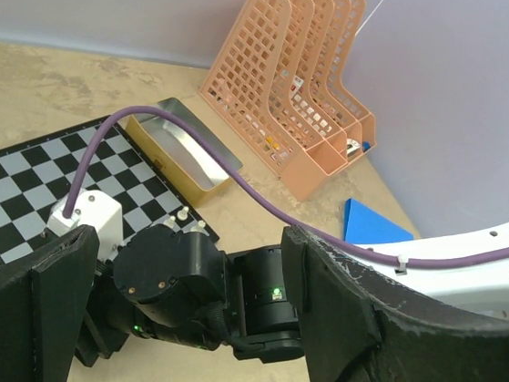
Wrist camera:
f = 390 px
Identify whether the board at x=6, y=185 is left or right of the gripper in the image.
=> left
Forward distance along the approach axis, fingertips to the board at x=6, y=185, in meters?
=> 0.245 m
